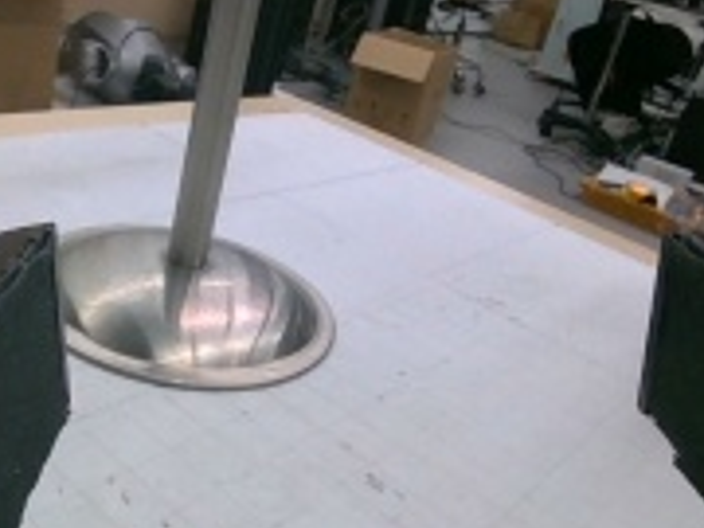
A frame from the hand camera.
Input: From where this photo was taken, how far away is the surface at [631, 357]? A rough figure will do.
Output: 0.5 m
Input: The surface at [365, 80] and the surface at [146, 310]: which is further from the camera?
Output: The surface at [365, 80]
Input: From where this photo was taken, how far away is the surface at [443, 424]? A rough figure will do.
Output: 0.4 m
